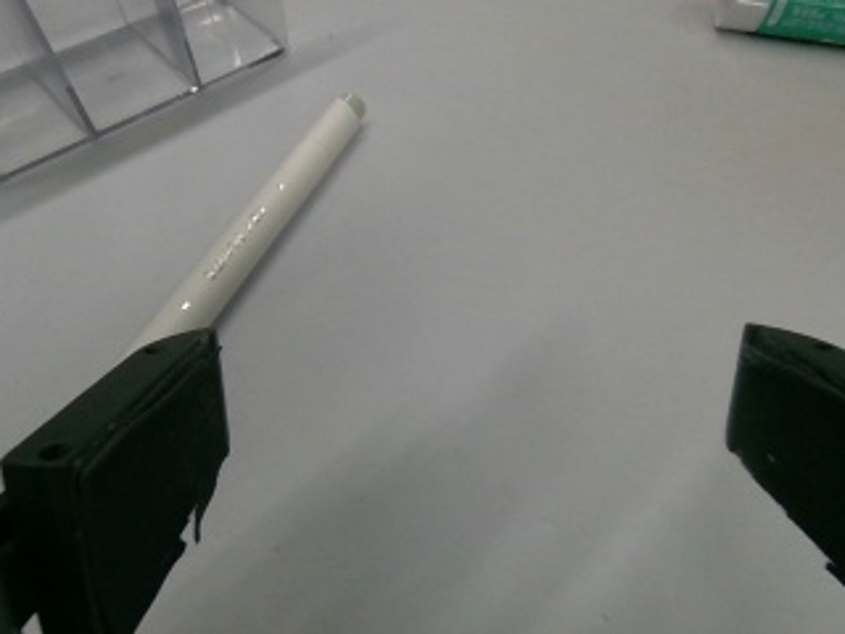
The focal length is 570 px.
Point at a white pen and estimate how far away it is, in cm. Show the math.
Position in the image: (254, 225)
Endpoints: (236, 221), (268, 248)
Apparent size = sqrt((268 - 236)**2 + (248 - 221)**2) = 42 px
True size ~ 1.2 cm
Depth = focal length * true size / apparent size = 570 * 1.2 / 42 = 16.3 cm
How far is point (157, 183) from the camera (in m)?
0.19
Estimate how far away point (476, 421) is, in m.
0.14
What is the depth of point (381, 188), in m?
0.19
